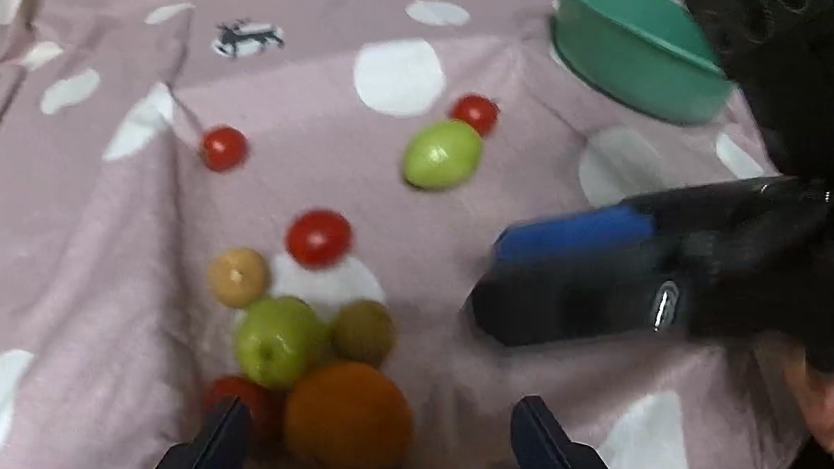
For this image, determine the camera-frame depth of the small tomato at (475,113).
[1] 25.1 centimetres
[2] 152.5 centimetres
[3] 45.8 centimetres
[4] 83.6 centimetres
[1] 25.1 centimetres
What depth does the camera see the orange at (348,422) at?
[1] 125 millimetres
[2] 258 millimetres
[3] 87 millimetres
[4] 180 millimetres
[1] 125 millimetres
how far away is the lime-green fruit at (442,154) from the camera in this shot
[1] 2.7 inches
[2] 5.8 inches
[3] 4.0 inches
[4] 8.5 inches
[4] 8.5 inches
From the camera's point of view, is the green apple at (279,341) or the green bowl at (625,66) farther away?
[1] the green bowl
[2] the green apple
[1] the green bowl
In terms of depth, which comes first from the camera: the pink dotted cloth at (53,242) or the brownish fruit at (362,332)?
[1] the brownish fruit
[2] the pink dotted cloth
[1] the brownish fruit
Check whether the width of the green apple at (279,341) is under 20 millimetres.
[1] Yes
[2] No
[2] No
